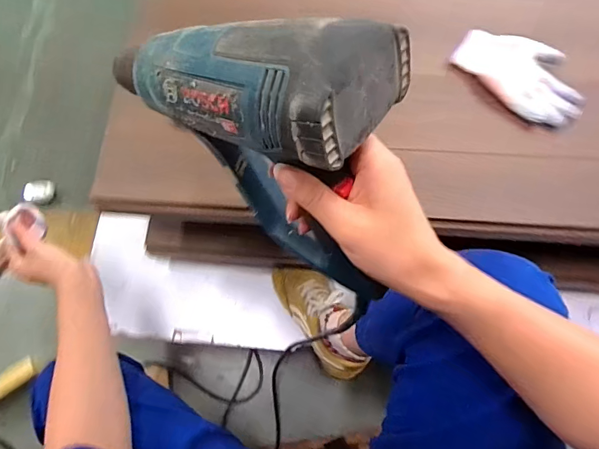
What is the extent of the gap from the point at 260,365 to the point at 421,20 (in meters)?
0.98

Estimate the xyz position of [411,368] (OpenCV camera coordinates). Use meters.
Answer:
(0.108, 0.140, 0.409)

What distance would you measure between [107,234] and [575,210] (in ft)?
3.62

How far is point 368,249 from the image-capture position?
25.4 cm

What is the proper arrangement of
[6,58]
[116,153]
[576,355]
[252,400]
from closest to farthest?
[576,355], [116,153], [252,400], [6,58]

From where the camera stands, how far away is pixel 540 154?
0.69m

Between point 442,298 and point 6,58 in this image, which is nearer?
point 442,298

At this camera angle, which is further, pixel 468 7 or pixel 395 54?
pixel 468 7

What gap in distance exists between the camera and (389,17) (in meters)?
1.14

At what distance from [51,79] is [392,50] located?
1.46 metres

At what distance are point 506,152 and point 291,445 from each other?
678 mm

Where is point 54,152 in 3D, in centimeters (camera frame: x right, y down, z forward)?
(-64.6, -19.1, 102.6)

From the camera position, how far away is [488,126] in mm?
696

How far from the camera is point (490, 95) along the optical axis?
0.67 m

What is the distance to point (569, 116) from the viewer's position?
651mm

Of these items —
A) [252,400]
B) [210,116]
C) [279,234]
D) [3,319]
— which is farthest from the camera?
[3,319]

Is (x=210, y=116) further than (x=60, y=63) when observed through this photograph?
No

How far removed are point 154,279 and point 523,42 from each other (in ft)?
2.53

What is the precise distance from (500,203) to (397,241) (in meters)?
0.58

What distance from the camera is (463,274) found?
0.26 metres

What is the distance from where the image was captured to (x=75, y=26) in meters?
1.39

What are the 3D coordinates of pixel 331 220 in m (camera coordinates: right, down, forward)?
(0.019, -0.002, 0.250)

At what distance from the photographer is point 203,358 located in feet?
3.10
